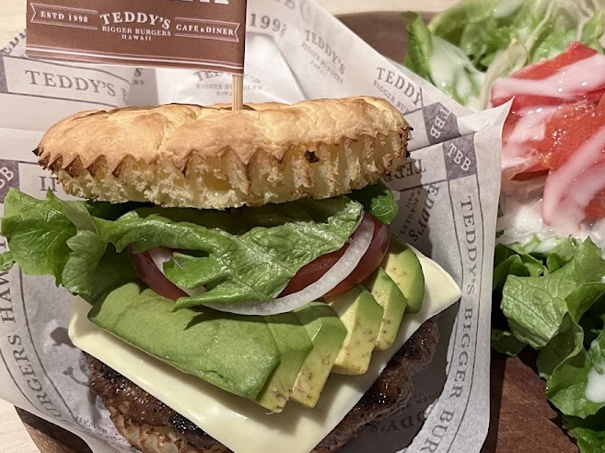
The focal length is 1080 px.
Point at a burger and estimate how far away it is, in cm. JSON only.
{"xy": [233, 275], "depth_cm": 31.0}
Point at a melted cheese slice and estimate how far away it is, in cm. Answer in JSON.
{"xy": [244, 413], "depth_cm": 32.2}
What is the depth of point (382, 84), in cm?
39.6
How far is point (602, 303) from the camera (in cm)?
37.4
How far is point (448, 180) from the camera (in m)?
0.377
